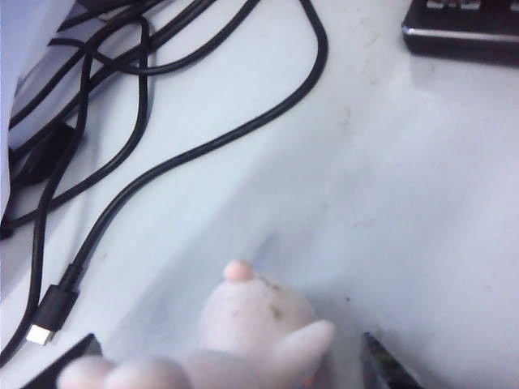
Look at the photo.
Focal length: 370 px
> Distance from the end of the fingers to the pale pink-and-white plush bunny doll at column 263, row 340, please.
~1.5 cm
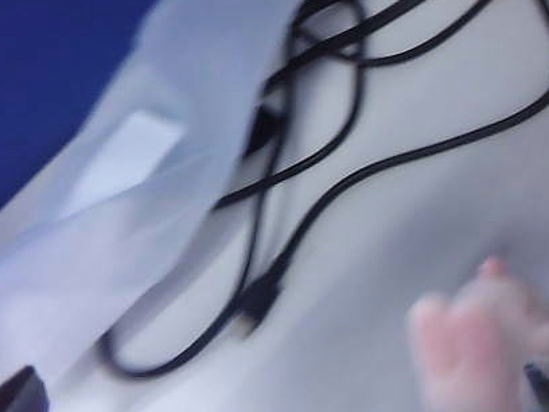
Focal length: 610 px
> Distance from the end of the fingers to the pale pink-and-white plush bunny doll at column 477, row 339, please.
~6.0 cm
